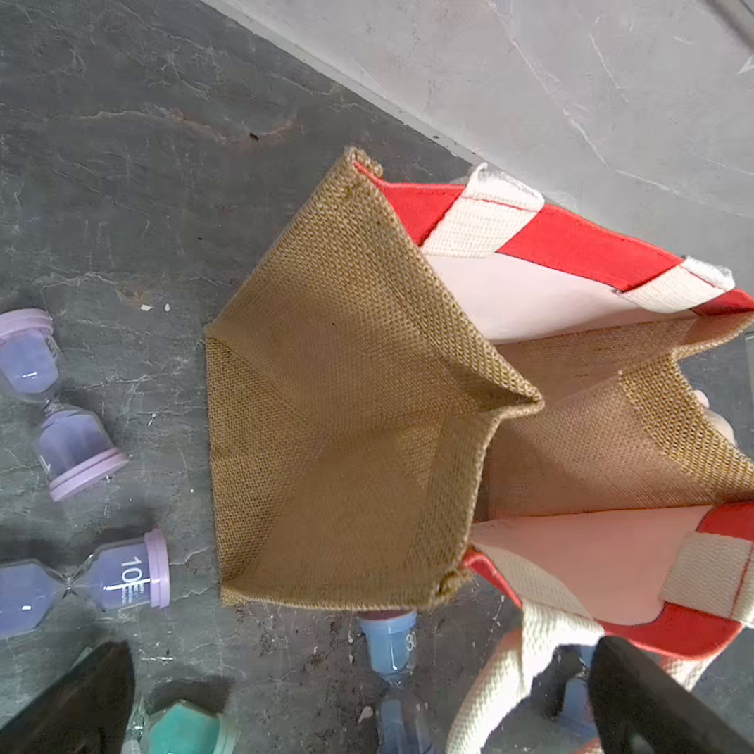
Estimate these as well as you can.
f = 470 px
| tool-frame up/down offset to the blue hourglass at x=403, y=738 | Down by 256 mm |
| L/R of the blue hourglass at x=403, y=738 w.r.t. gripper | Right |
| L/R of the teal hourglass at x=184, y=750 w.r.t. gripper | Left |
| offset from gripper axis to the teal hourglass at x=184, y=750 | Left by 100 mm, then down by 196 mm |
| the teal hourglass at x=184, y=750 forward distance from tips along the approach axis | 93 mm |
